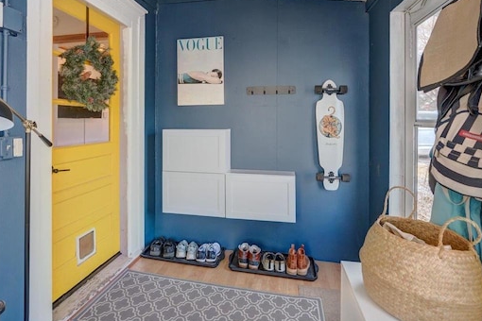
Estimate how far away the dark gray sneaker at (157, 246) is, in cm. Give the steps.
Edge pixels: (159, 237), (155, 256)
Actual size across the view ≈ 17.8 cm
Size in the image = √((159 - 155)² + (256 - 237)²) = 19 px
Focal length ≈ 250 px
Depth = focal length × actual size / size in the image = 250 × 17.8 / 19 = 234.2 cm
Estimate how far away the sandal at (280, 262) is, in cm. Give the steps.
Edge pixels: (280, 252), (279, 272)
Actual size across the view ≈ 16.1 cm
Size in the image = √((280 - 279)² + (272 - 252)²) = 20 px
Depth = focal length × actual size / size in the image = 250 × 16.1 / 20 = 201.3 cm
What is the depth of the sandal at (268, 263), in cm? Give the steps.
Edge pixels: (268, 251), (268, 271)
Actual size across the view ≈ 16.1 cm
Size in the image = 271 - 251 = 20 px
Depth = focal length × actual size / size in the image = 250 × 16.1 / 20 = 201.3 cm
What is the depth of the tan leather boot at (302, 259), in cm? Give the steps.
Edge pixels: (302, 244), (303, 275)
Actual size across the view ≈ 24.9 cm
Size in the image = √((303 - 302)² + (275 - 244)²) = 31 px
Depth = focal length × actual size / size in the image = 250 × 24.9 / 31 = 200.8 cm
